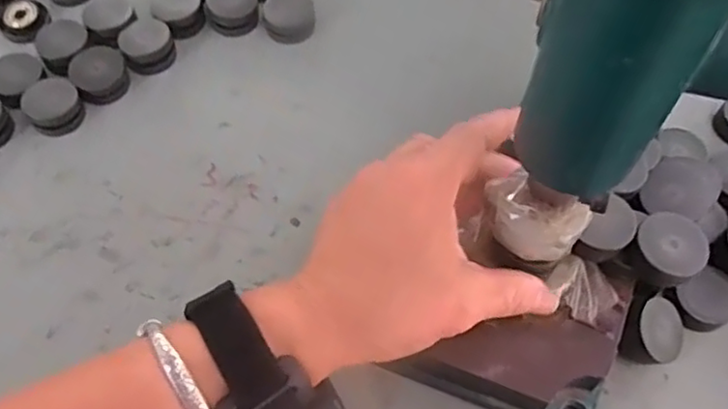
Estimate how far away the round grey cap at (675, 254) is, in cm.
29.8
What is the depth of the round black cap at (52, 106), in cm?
38.6
